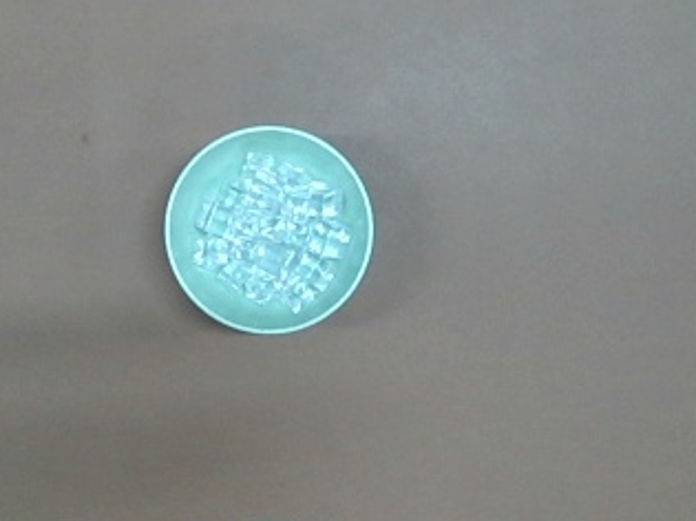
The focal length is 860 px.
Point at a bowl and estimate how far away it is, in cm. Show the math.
Pixel: (270, 230)
Endpoints: (164, 230), (374, 230)
Size in pixels = 374 - 164 = 210 px
Physical size ≈ 13.7 cm
Depth = focal length · physical size / size in pixels = 860 · 13.7 / 210 = 56.1 cm
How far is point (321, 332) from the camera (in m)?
0.61
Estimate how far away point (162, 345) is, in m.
0.61
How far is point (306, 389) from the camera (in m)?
0.62
